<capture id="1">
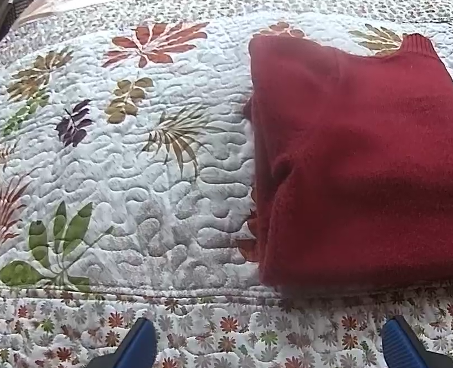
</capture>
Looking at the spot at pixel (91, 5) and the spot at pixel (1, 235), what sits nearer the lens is the spot at pixel (1, 235).
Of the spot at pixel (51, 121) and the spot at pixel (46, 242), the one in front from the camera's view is the spot at pixel (46, 242).
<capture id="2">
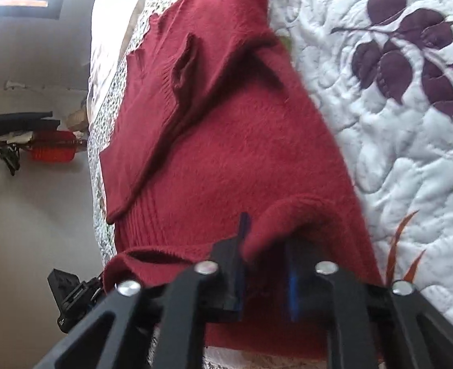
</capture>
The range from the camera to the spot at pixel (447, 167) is 7.1cm.
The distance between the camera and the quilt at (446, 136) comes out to 6.9cm.
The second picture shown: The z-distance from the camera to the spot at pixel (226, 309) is 7.2cm.
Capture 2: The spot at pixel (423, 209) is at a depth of 8.5cm.
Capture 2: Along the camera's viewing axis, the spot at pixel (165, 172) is 28.6cm out.
